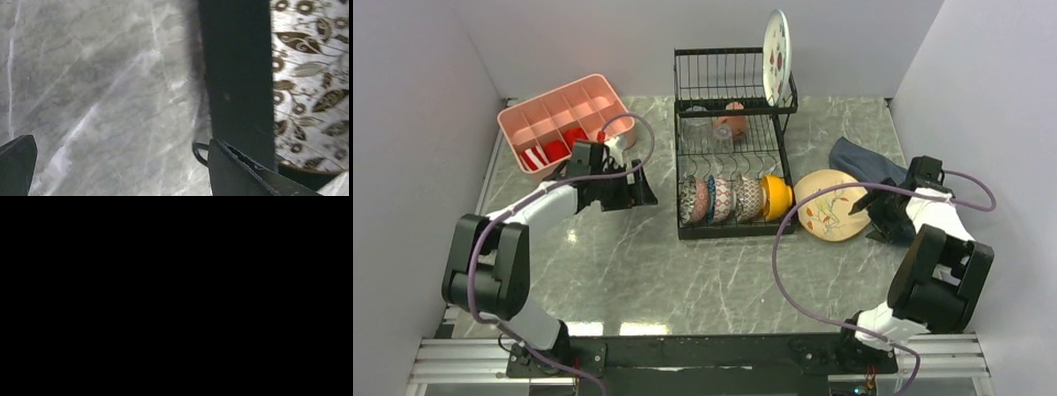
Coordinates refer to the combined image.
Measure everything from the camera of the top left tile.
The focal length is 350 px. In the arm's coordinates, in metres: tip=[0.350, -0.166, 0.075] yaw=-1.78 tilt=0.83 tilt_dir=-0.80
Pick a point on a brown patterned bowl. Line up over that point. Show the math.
Brown patterned bowl: at (343, 76)
Where the gripper would land: (70, 114)
Gap right in the image: about 0.145 m
Gap up in the image: about 0.023 m
Image right, in the arm's axes = (cos(yaw), sin(yaw)) = (cos(-1.78), sin(-1.78)) = (-0.208, -0.978)
Image up, in the arm's axes = (-sin(yaw), cos(yaw)) = (0.978, -0.208)
Move = gap right * image right + gap up * image up = 0.145 * (-0.208, -0.978) + 0.023 * (0.978, -0.208) = (-0.008, -0.147) m
New position = tip + move = (0.350, -0.166) + (-0.008, -0.147) = (0.342, -0.313) m
Length of the move = sqrt((-0.008)^2 + (-0.147)^2) = 0.147 m
Lined up before moving (within 0.02 m)? 0.147 >= 0.02, so no
